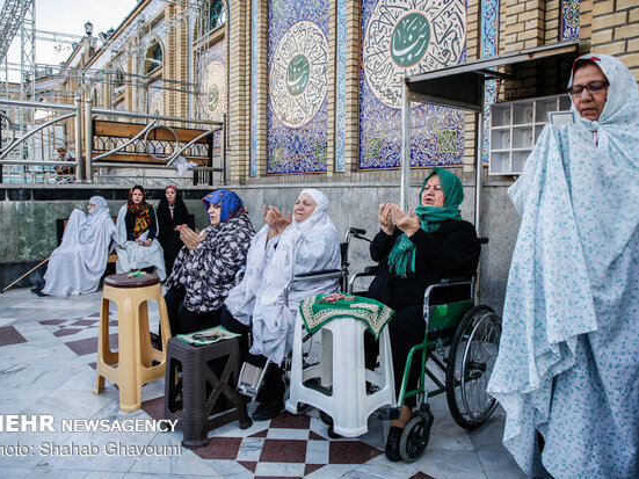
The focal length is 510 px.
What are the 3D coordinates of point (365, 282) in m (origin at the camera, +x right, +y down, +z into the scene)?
(0.55, 0.51, 6.09)

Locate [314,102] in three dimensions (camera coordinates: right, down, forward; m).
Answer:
(-0.06, -1.83, 6.86)

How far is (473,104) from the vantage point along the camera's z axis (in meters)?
4.31

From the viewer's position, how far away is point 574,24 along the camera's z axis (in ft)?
12.6

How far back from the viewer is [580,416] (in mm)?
2073

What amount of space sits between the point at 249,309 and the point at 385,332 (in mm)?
991

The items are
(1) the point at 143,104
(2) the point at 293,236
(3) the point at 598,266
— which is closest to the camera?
(3) the point at 598,266

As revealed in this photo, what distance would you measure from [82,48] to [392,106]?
18755 mm

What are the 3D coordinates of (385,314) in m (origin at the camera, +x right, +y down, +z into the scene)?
(0.33, 0.38, 2.59)

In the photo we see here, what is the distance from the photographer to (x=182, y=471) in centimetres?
243

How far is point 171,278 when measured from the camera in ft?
12.3

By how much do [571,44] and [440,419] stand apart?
7.66ft

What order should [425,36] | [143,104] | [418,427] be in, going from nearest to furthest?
[418,427]
[425,36]
[143,104]

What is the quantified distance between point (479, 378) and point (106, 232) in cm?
540

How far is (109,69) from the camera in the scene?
52.5 ft

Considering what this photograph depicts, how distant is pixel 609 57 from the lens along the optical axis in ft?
7.03

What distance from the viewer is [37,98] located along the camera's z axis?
1979 centimetres

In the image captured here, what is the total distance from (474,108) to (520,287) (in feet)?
8.36

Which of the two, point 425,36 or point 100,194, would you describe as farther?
point 100,194

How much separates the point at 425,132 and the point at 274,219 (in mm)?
2629

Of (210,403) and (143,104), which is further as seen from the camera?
(143,104)

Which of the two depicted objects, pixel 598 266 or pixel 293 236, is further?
pixel 293 236

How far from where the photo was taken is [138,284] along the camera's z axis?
3138 millimetres
